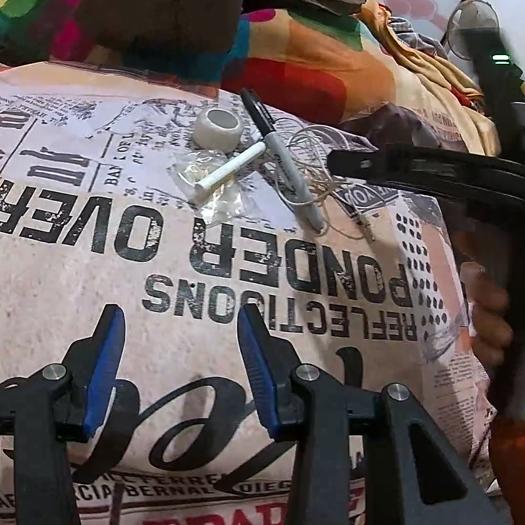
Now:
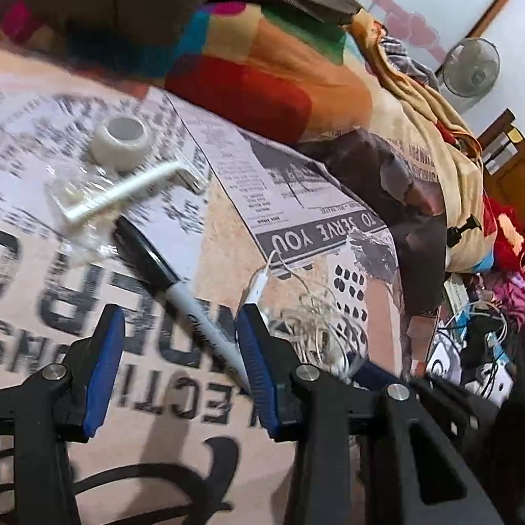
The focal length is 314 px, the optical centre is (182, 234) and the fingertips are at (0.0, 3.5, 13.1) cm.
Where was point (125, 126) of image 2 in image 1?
[222, 117]
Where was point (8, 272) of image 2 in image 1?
[157, 237]
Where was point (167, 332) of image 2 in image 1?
[292, 267]
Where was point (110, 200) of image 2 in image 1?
[228, 173]
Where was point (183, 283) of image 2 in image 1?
[293, 231]
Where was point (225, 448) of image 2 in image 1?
[352, 356]
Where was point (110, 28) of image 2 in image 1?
[174, 42]
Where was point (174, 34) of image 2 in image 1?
[229, 42]
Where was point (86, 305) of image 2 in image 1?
[228, 254]
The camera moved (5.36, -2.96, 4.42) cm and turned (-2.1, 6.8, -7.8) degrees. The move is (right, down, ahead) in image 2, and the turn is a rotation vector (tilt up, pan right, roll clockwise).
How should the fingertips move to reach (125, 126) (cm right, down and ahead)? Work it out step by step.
In image 1: (222, 117)
Lens distortion: too large to triangulate
Estimated depth ≈ 19.4 cm
Right of the camera ≈ -3.7 cm
Down from the camera ≈ -7.0 cm
From the fingertips = (right, down, depth) − fingertips = (-3.7, -7.0, 19.4) − (0.0, 3.5, 13.1) = (-3.7, -10.5, 6.3) cm
Between the fingers? no
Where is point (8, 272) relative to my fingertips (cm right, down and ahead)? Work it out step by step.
In image 1: (157, 237)
Lens distortion: too large to triangulate
Estimated depth ≈ 14.6 cm
Right of the camera ≈ -9.1 cm
Down from the camera ≈ 2.0 cm
From the fingertips = (right, down, depth) − fingertips = (-9.1, 2.0, 14.6) − (0.0, 3.5, 13.1) = (-9.1, -1.5, 1.5) cm
Between the fingers? no
